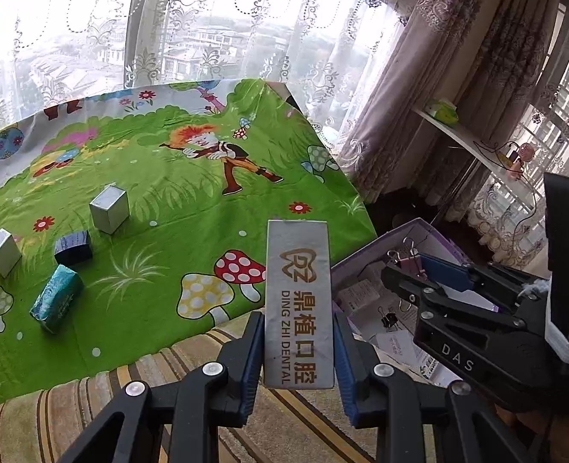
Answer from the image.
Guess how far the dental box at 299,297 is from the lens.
11.3 cm
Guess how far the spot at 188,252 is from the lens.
30.3 cm
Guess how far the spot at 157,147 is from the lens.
45.3 cm
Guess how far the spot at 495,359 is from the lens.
7.8 cm
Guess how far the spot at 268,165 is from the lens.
48.1 cm
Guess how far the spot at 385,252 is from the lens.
48.1 cm
